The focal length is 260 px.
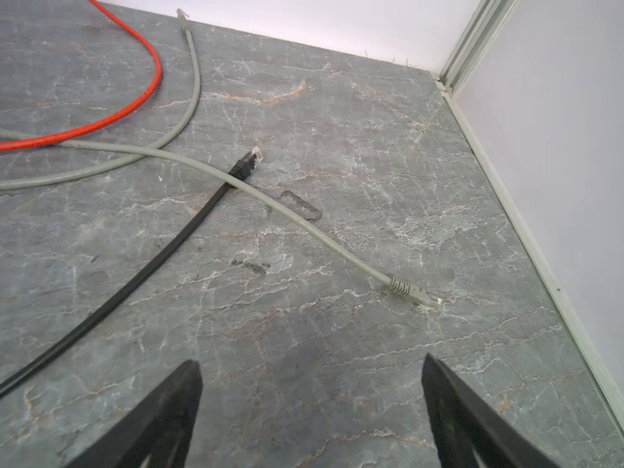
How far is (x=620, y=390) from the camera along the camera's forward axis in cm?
25.6

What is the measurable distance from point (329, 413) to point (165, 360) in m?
0.103

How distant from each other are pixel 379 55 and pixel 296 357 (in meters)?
0.470

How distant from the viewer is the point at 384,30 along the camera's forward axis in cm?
41.5

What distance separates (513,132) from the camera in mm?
364

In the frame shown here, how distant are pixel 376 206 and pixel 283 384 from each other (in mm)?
165

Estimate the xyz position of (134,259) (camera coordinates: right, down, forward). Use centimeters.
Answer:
(-12.3, 1.7, 18.3)

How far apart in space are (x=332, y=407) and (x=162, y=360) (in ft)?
0.347

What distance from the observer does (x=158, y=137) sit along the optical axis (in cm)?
24.3

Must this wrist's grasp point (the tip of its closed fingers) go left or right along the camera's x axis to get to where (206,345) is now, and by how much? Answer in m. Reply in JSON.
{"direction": "left", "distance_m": 0.065}

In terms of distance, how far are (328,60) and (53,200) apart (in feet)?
1.172

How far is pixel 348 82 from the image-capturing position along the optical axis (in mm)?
359

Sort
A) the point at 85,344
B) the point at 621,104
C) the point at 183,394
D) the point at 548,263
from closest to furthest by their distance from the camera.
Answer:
the point at 183,394, the point at 85,344, the point at 621,104, the point at 548,263

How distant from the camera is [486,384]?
191 millimetres

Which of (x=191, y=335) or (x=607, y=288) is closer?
(x=191, y=335)

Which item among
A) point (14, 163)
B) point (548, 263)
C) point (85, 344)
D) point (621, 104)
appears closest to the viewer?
point (85, 344)

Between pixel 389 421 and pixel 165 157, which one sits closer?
pixel 389 421

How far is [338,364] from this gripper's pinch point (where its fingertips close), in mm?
90

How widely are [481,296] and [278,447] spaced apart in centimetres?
19.2

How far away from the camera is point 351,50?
0.434m

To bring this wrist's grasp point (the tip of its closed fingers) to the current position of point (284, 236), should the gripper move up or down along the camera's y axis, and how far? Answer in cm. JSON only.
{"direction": "up", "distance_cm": 4.6}

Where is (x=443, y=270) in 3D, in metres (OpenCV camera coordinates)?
(0.116, 0.029, 0.233)

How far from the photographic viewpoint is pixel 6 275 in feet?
0.535

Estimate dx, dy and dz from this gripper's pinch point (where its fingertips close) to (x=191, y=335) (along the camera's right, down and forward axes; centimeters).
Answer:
(-7.5, 1.2, 7.2)

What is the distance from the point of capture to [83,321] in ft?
0.510

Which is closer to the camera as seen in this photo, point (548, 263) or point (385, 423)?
point (385, 423)

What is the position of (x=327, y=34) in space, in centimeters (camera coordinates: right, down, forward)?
(2.6, -30.1, 41.2)
